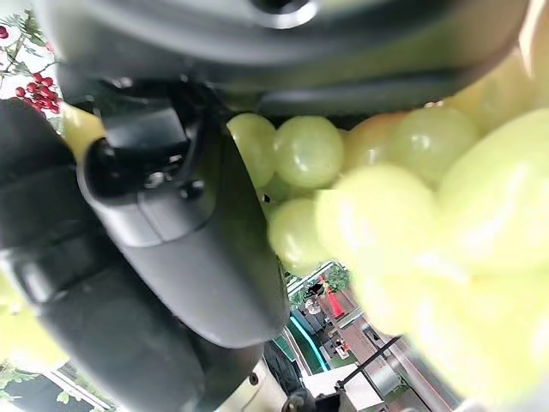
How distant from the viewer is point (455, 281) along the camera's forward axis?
6.0cm

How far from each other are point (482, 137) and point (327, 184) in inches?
1.51

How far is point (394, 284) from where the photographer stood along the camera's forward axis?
6.7cm

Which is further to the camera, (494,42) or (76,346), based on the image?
(76,346)

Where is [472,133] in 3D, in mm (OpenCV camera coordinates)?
(47, -19, 62)

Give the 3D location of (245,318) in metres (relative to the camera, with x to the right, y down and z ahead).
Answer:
(-0.008, 0.031, 0.076)

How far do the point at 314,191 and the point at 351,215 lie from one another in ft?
0.064

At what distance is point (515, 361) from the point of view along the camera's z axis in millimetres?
57

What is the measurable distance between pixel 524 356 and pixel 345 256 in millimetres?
44

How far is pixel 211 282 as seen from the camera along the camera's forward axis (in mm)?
67

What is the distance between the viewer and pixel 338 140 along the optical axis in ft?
0.240

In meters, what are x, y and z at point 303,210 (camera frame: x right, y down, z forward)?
(0.009, -0.001, 0.076)

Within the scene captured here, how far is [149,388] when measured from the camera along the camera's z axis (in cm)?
9.1

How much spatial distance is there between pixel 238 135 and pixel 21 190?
0.202 feet

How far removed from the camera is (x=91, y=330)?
76 mm

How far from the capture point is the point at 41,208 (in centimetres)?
7.2

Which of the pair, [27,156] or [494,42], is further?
[27,156]

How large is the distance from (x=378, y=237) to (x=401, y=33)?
0.130 ft

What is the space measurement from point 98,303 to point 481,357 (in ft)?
0.337

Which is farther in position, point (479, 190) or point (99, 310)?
point (99, 310)

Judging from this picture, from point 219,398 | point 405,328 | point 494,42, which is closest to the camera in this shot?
point 494,42

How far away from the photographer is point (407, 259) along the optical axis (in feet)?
0.204

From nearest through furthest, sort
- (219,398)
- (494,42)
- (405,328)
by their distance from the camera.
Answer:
(494,42) → (405,328) → (219,398)
